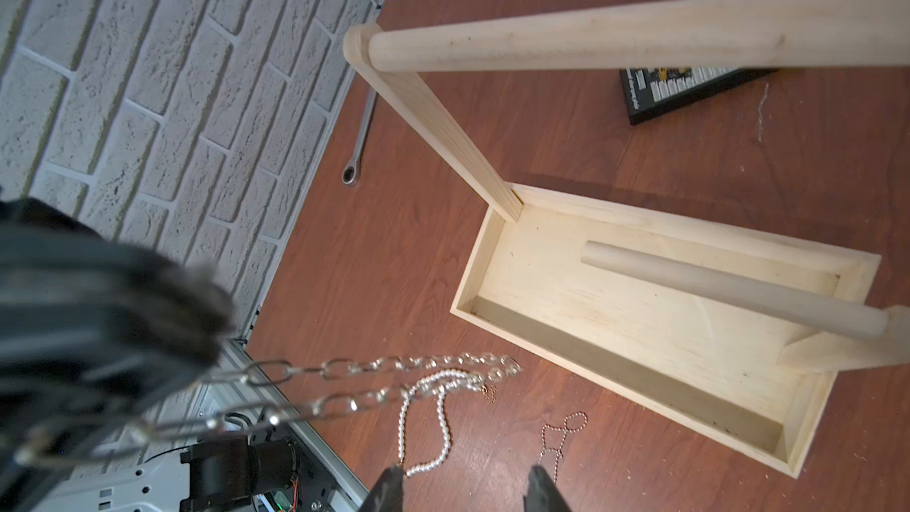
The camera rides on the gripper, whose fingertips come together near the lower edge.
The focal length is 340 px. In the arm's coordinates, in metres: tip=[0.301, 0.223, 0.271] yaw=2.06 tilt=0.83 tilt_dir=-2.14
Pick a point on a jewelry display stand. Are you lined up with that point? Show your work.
Jewelry display stand: at (574, 324)
Going straight down, the gripper lands at: (596, 414)
Error right in the picture ~ -0.014 m
Error up in the picture ~ 0.081 m
Picture right, in the arm's axes = (cos(yaw), sin(yaw)) = (cos(2.06), sin(2.06)) = (-0.470, 0.883)
Picture up, in the arm's axes = (-sin(yaw), cos(yaw)) = (-0.883, -0.470)
Move = error right * picture right + error up * picture up = -0.014 * (-0.470, 0.883) + 0.081 * (-0.883, -0.470) = (-0.065, -0.050) m
Goal = tip + move = (0.301, 0.223) + (-0.065, -0.050) = (0.236, 0.173) m
Length of the move = sqrt((-0.065)**2 + (-0.050)**2) = 0.082 m
Lined up (within 0.02 m)? 0.082 >= 0.02, so no
